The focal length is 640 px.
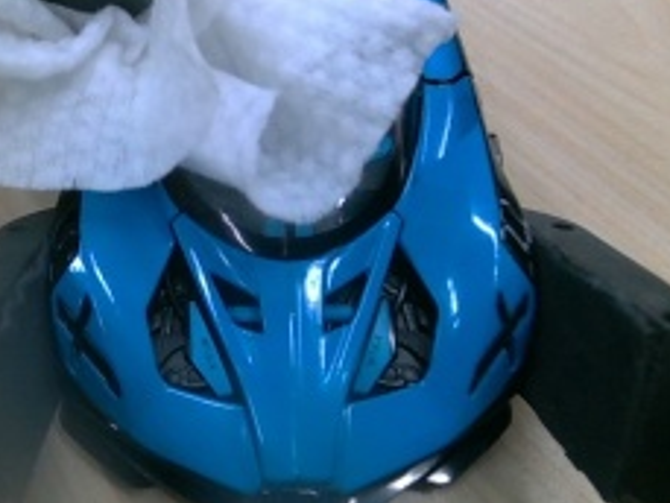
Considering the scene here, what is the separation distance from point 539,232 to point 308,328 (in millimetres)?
33

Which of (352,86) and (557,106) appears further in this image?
(557,106)

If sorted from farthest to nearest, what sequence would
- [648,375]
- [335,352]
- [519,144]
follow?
[519,144] → [335,352] → [648,375]

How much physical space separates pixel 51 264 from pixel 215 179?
26 mm

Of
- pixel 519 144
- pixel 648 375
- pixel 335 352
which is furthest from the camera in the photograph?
pixel 519 144

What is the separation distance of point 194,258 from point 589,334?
48mm

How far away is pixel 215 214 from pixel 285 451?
3.3 centimetres

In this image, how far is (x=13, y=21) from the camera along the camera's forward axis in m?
0.074

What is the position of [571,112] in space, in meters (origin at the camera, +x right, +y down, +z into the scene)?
(0.047, -0.028, 0.136)

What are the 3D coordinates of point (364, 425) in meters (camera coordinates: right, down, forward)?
(0.003, 0.022, 0.083)

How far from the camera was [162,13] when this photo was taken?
0.078m

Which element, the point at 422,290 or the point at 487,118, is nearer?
the point at 422,290

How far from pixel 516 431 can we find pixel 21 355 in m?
0.074

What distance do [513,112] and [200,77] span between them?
77 mm

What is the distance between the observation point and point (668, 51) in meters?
0.148

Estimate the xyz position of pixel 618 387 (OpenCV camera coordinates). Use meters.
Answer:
(0.027, 0.013, 0.068)

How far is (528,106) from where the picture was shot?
0.135m

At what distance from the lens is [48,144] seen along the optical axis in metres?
0.077

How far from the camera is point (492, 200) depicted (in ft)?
0.305

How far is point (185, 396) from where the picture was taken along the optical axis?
0.081 metres

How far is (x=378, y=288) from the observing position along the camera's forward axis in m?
0.089

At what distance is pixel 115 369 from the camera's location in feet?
0.261

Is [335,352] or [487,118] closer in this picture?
[335,352]
